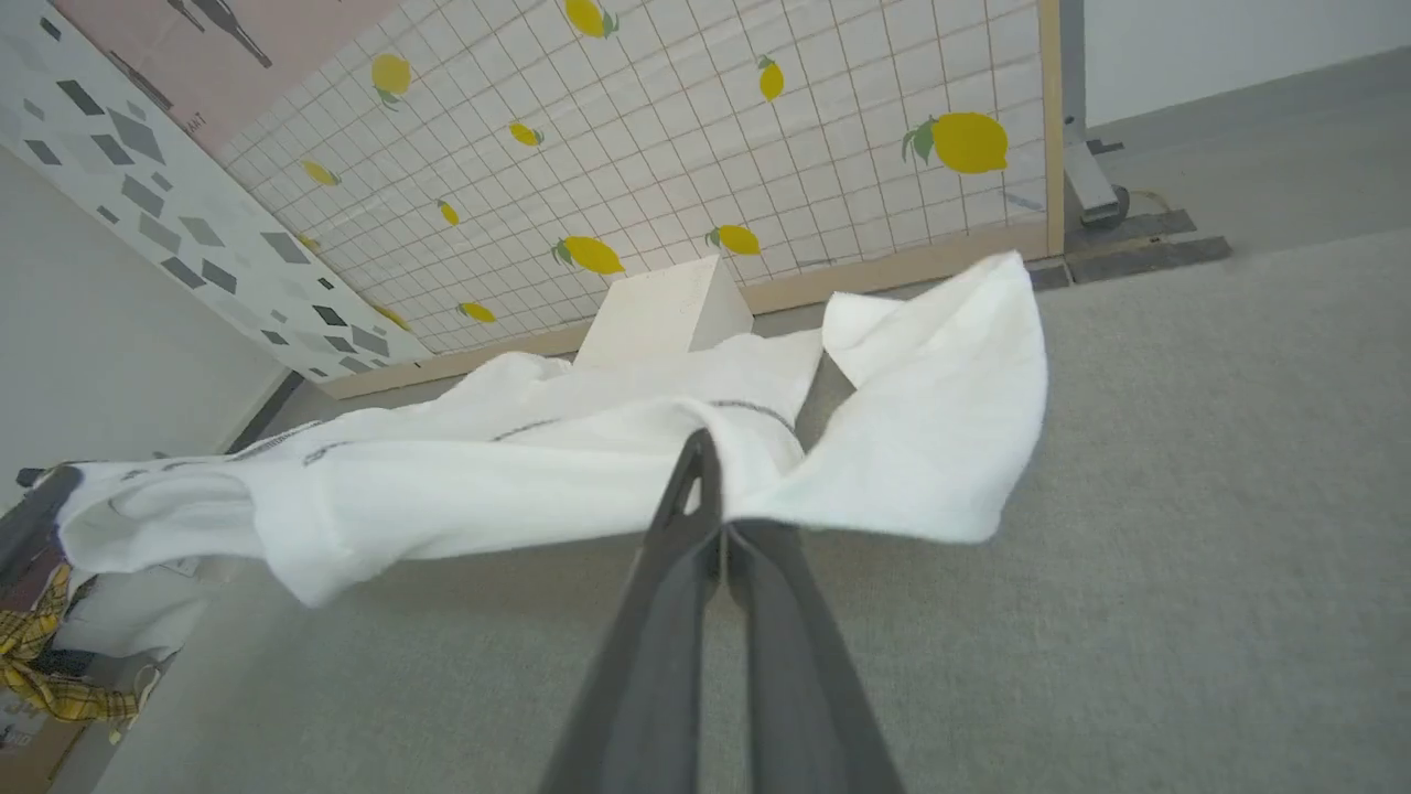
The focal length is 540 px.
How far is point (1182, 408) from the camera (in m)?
0.20
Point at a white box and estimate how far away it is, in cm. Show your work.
Position in the image: (674, 310)
Edges: (589, 331), (741, 294)
Apparent span = √((741 − 589)² + (331 − 294)²) = 156 px
Physical span ≈ 25.7 cm
Distance = focal length × physical span / apparent span = 540 × 25.7 / 156 = 89.0 cm
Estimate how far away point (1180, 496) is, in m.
0.18
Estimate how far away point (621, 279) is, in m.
0.96
